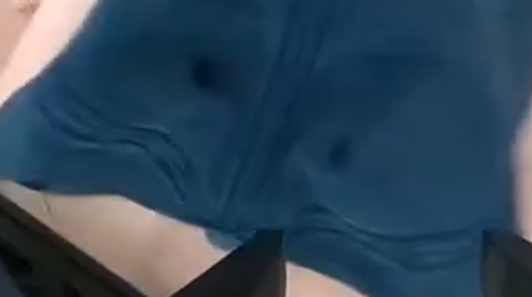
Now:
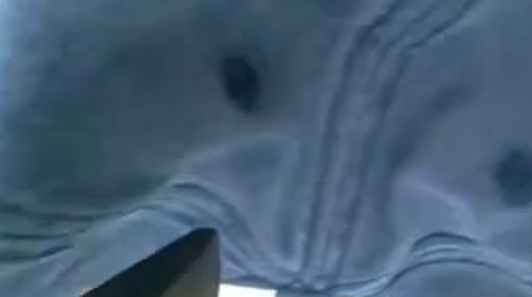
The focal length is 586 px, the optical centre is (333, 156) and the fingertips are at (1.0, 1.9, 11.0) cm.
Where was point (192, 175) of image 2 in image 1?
[167, 127]
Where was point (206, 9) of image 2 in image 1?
[190, 30]
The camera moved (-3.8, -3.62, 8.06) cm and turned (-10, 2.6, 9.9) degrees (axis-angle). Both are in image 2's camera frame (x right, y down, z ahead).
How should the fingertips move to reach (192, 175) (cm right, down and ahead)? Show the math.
Same point in image 1: (167, 127)
Lens distortion: small
Corrected for the turn = (167, 127) rotated by (10, -2.6, -9.9) degrees = (123, 55)
Shift in y = 55 - 175 = -120 px
Pixels from centre = 55 - 156 = -101 px
Depth = (focal length · move down - pixels from centre · move ahead) / shift = (586 · (-3.62) - (-101) · 8.06) / (-120) = (-2121.32 - (-814.06)) / (-120) = -1307.26 / (-120) = 10.9 cm
Right of the camera = (x - centre x) · depth / focal length = (192 - 333) · 10.9 / 586 = -2.6 cm
Down from the camera = (y - centre y) · depth / focal length = (175 - 156) · 10.9 / 586 = 0.4 cm
Offset = (right, down, depth) - fingertips = (-2.6, 0.4, 10.9) - (1.0, 1.9, 11.0) = (-3.6, -1.5, -0.1) cm
If I closed now, would that point be between the fingertips? maybe
